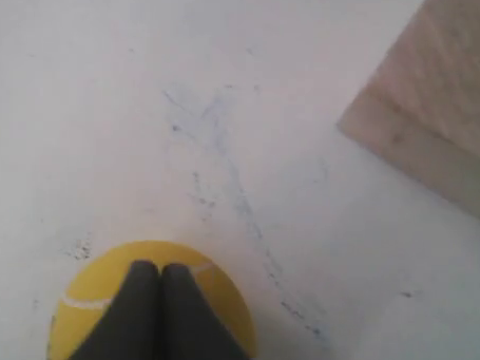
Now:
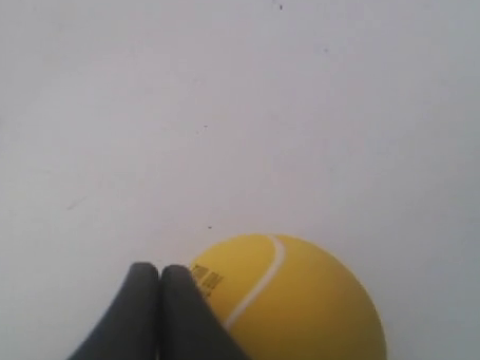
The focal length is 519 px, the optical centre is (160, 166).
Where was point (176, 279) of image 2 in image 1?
on the gripper
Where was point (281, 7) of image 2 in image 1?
out of view
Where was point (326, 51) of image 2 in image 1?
out of view
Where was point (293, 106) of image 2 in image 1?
out of view
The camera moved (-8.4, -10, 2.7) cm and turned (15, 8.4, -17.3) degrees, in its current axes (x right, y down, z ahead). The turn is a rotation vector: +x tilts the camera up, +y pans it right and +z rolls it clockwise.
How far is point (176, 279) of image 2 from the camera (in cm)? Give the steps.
Same point in image 1: it moves with the camera, so can't triangulate
Depth by eye ≈ 10.7 cm
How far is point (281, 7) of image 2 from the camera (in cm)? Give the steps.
Same point in image 1: out of view, so can't triangulate
Depth by eye ≈ 21.0 cm
